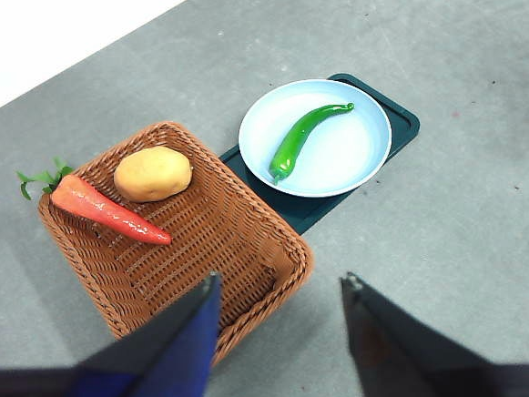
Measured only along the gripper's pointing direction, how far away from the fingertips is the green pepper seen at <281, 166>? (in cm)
39.3 cm

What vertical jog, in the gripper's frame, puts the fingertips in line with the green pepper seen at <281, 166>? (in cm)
down: 6.7 cm

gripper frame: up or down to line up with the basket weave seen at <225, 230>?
down

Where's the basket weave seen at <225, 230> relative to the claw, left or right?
left

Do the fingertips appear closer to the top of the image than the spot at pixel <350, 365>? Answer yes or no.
yes

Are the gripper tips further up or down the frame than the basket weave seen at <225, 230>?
down

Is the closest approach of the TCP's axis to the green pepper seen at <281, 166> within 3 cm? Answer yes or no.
no

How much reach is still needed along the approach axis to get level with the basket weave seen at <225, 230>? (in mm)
341 mm

